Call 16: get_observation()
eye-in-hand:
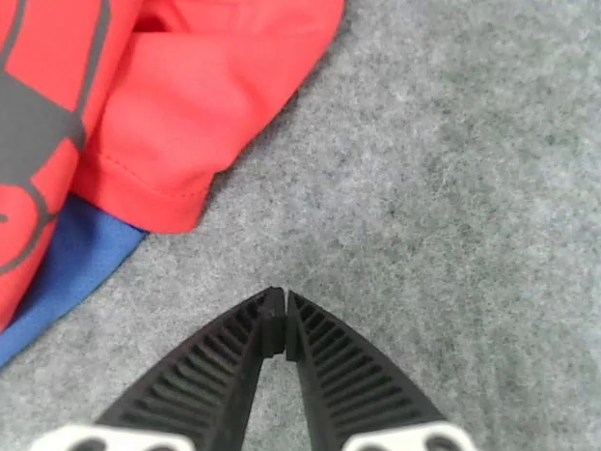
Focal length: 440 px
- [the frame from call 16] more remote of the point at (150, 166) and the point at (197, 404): The point at (150, 166)
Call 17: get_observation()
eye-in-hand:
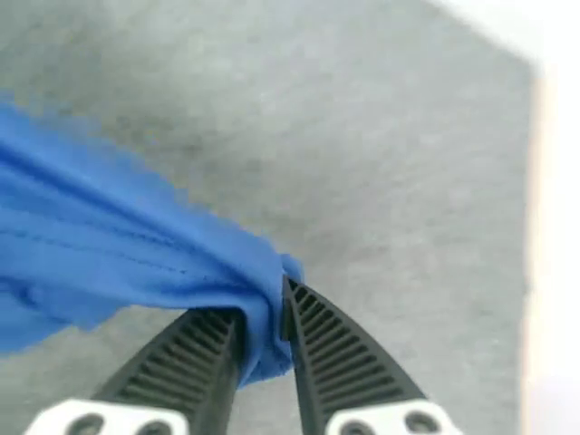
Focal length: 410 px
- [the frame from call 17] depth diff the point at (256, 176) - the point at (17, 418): 11cm
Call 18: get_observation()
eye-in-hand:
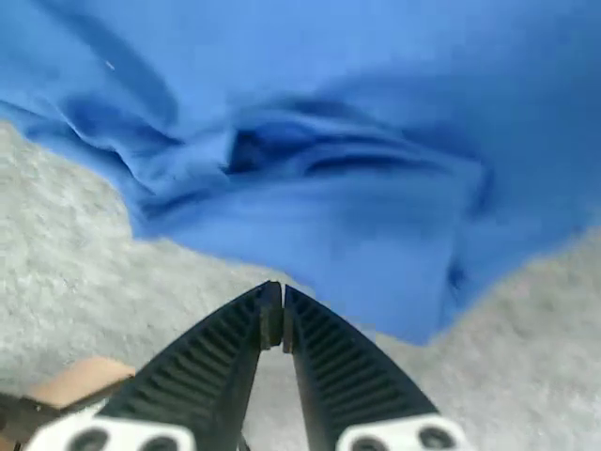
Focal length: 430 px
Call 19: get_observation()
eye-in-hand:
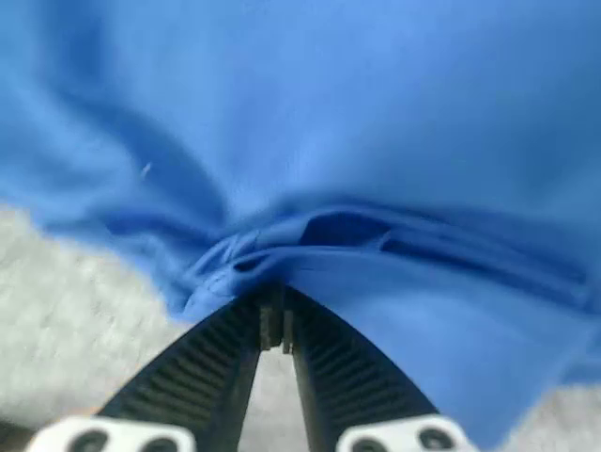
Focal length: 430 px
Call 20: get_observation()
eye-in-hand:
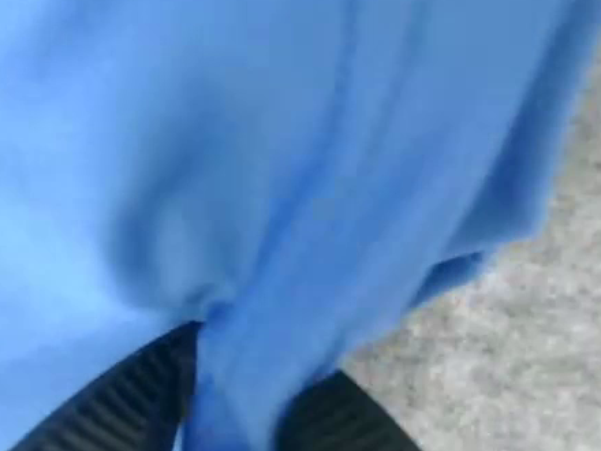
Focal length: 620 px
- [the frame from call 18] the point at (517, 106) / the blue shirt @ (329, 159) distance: 7cm
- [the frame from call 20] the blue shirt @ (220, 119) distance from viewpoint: 12cm
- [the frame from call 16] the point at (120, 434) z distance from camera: 7cm
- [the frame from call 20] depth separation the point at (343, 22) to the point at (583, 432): 5cm
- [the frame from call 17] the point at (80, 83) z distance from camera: 32cm
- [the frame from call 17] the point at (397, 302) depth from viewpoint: 42cm
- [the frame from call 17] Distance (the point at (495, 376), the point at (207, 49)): 46cm
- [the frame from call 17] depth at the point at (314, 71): 43cm
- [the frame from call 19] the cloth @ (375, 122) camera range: 11cm
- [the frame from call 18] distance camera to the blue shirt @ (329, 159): 16cm
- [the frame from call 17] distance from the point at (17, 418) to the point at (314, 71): 38cm
